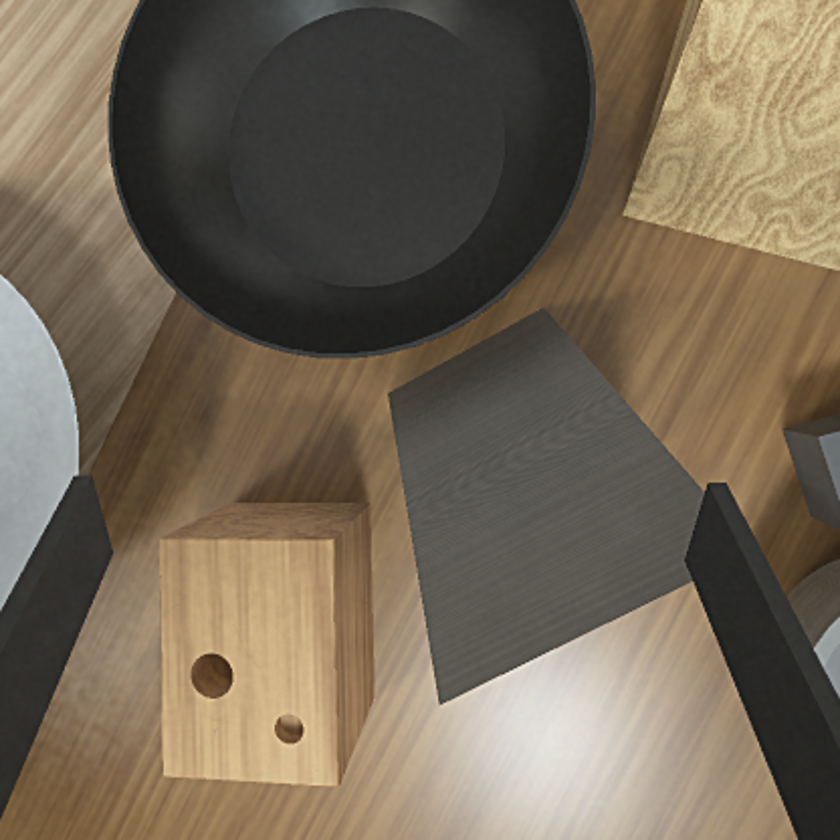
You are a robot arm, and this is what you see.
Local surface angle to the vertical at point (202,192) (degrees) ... 48 deg
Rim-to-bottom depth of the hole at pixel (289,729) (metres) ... 0.006 meters
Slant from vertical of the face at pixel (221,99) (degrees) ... 53 deg
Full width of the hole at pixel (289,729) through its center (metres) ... 0.009 meters
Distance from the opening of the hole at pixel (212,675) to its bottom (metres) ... 0.016 meters
